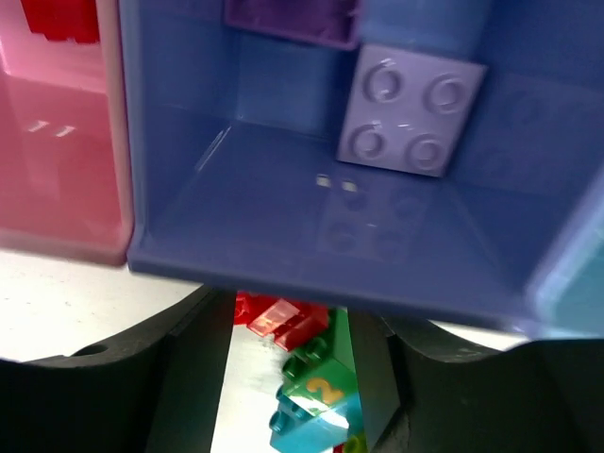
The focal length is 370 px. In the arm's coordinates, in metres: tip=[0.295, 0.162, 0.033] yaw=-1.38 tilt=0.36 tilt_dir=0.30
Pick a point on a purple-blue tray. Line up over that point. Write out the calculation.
Purple-blue tray: at (283, 217)
Where the gripper would land: (291, 268)
Offset right in the picture ≈ 0.004 m
Offset up in the picture ≈ 0.052 m
Picture right, in the arm's axes = (cos(yaw), sin(yaw)) = (cos(-1.38), sin(-1.38)) = (0.190, -0.982)
Picture up, in the arm's axes = (-sin(yaw), cos(yaw)) = (0.982, 0.190)
Move = offset right · picture right + offset up · picture up = 0.004 · (0.190, -0.982) + 0.052 · (0.982, 0.190) = (0.052, 0.006) m
New position = tip + move = (0.295, 0.162) + (0.052, 0.006) = (0.347, 0.168) m
Length of the move = √(0.052² + 0.006²) = 0.052 m
Lined up before moving (within 0.02 m)? 0.052 ≥ 0.02, so no
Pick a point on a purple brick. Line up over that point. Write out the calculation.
Purple brick: at (293, 19)
Where the gripper would land: (291, 268)
Offset right in the picture ≈ 0.005 m
Offset up in the picture ≈ 0.090 m
Picture right, in the arm's axes = (cos(yaw), sin(yaw)) = (cos(-1.38), sin(-1.38)) = (0.190, -0.982)
Picture up, in the arm's axes = (-sin(yaw), cos(yaw)) = (0.982, 0.190)
Move = offset right · picture right + offset up · picture up = 0.005 · (0.190, -0.982) + 0.090 · (0.982, 0.190) = (0.089, 0.012) m
New position = tip + move = (0.295, 0.162) + (0.089, 0.012) = (0.384, 0.174) m
Length of the move = √(0.089² + 0.012²) = 0.090 m
Lined up before moving (within 0.02 m)? 0.090 ≥ 0.02, so no
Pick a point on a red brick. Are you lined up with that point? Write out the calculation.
Red brick: at (58, 19)
Where the gripper would land: (291, 268)
Offset right in the picture ≈ -0.054 m
Offset up in the picture ≈ 0.091 m
Picture right, in the arm's axes = (cos(yaw), sin(yaw)) = (cos(-1.38), sin(-1.38)) = (0.190, -0.982)
Picture up, in the arm's axes = (-sin(yaw), cos(yaw)) = (0.982, 0.190)
Move = offset right · picture right + offset up · picture up = -0.054 · (0.190, -0.982) + 0.091 · (0.982, 0.190) = (0.079, 0.070) m
New position = tip + move = (0.295, 0.162) + (0.079, 0.070) = (0.374, 0.232) m
Length of the move = √(0.079² + 0.070²) = 0.106 m
Lined up (within 0.02 m)? 0.106 ≥ 0.02, so no
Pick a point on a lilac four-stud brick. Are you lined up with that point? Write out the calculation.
Lilac four-stud brick: at (411, 110)
Where the gripper would land: (291, 268)
Offset right in the picture ≈ 0.035 m
Offset up in the picture ≈ 0.069 m
Picture right, in the arm's axes = (cos(yaw), sin(yaw)) = (cos(-1.38), sin(-1.38)) = (0.190, -0.982)
Picture up, in the arm's axes = (-sin(yaw), cos(yaw)) = (0.982, 0.190)
Move = offset right · picture right + offset up · picture up = 0.035 · (0.190, -0.982) + 0.069 · (0.982, 0.190) = (0.074, -0.021) m
New position = tip + move = (0.295, 0.162) + (0.074, -0.021) = (0.369, 0.141) m
Length of the move = √(0.074² + (-0.021)²) = 0.077 m
Lined up (within 0.02 m)? 0.077 ≥ 0.02, so no
